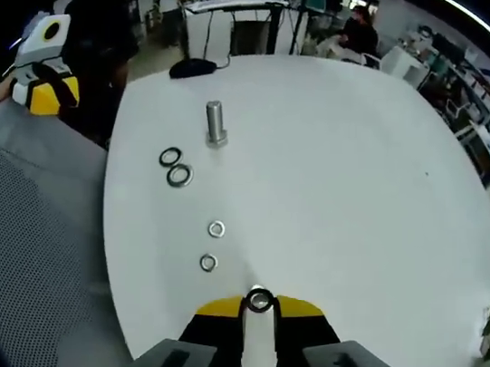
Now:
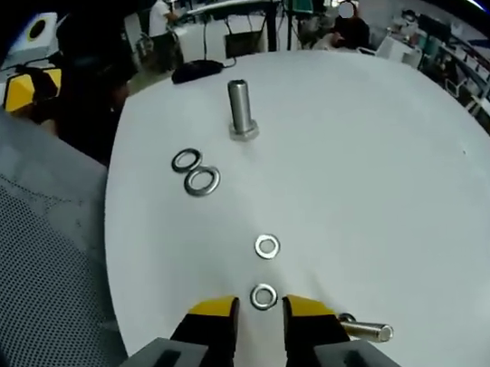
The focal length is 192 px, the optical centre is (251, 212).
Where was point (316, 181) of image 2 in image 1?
[264, 186]
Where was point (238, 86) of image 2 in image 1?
[214, 107]
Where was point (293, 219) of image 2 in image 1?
[239, 213]
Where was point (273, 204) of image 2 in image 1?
[227, 200]
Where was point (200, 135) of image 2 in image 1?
[183, 136]
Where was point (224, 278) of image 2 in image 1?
[186, 248]
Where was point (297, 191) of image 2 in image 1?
[247, 193]
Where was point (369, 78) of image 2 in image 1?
[352, 92]
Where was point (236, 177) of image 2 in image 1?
[205, 176]
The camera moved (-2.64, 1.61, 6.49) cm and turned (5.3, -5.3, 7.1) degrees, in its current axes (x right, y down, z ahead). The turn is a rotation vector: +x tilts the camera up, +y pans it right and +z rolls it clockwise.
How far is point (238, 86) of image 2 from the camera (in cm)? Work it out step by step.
Same point in image 1: (214, 107)
Lens distortion: too large to triangulate
Depth ≈ 14.8 cm
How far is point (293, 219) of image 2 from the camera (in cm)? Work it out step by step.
Same point in image 1: (239, 213)
Lens distortion: small
With the camera's turn undone = (239, 213) rotated by (-5.3, 5.3, -7.1) degrees = (258, 231)
Shift in x = 258 - 293 = -35 px
Pixels from centre = 258 - 251 = 7 px
Depth = (focal length × move right - pixels from centre × move ahead) / shift = (192 × (-2.64) - 7 × 6.49) / (-35) = (-506.88 - 45.43) / (-35) = -552.31 / (-35) = 15.8 cm
